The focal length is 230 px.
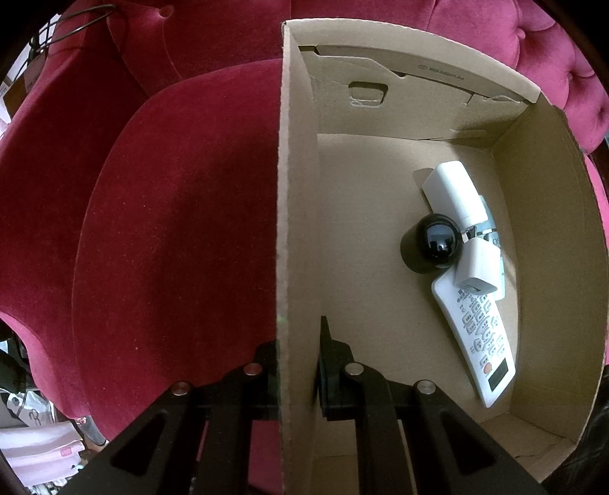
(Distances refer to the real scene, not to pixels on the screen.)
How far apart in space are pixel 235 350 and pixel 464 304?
0.168 meters

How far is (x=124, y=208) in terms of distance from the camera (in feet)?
0.654

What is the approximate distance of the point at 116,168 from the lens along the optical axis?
0.218 m

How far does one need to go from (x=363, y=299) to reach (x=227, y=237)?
0.114 meters

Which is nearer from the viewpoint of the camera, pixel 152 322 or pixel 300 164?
pixel 300 164

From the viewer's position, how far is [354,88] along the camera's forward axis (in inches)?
5.32

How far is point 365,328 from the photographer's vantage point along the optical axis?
0.513 ft

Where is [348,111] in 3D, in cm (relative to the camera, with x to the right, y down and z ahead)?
(4.1, -12.3, 16.0)

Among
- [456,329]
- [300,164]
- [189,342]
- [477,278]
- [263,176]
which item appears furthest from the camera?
[263,176]

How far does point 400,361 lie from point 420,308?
0.136ft

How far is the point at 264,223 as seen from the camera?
0.178m

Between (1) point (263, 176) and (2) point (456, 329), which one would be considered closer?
(2) point (456, 329)

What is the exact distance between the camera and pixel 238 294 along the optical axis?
168 mm

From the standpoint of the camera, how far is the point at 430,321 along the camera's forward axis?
151mm

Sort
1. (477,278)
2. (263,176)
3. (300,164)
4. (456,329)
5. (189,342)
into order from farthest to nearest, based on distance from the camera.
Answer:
(263,176)
(189,342)
(456,329)
(477,278)
(300,164)

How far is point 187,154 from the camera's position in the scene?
0.670ft

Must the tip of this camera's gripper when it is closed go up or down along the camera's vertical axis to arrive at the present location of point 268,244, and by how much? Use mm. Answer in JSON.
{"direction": "up", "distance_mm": 48}

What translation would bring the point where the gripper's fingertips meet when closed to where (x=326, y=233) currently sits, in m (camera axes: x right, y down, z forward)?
(0.020, -0.056, 0.042)

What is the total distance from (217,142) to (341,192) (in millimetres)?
135

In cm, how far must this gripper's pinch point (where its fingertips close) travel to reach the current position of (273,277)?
4.8

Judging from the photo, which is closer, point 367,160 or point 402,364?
point 402,364

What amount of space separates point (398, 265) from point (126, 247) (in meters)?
0.249

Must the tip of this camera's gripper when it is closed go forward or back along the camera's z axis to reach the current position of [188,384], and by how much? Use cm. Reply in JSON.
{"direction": "back", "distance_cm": 6.3}

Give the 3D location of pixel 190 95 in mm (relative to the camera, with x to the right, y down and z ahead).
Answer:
(-147, -226, 233)

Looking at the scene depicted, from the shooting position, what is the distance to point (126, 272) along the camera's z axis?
0.600 feet

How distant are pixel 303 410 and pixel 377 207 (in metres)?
0.152

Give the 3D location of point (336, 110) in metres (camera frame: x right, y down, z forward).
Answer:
(0.030, -0.123, 0.160)
